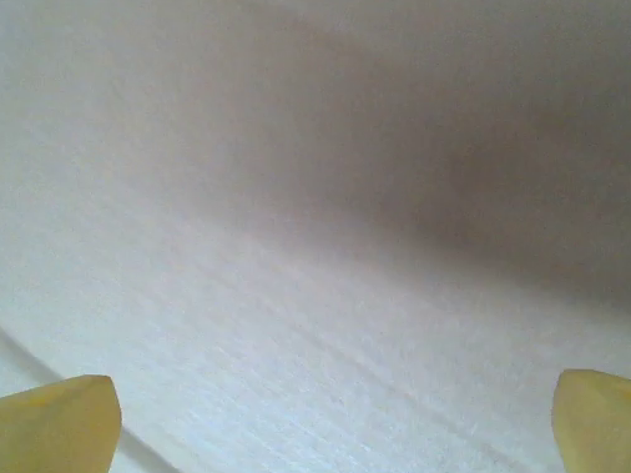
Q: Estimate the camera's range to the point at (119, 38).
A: 18.1 centimeters
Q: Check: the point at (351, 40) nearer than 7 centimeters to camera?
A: no
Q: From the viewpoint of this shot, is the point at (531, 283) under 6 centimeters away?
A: no
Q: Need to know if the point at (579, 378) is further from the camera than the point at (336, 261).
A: no
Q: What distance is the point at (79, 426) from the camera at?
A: 8.3 centimeters
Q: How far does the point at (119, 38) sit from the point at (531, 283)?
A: 16.7 centimeters
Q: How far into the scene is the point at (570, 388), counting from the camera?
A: 8.7 centimeters
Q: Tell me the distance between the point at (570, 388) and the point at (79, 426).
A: 8.5 centimeters
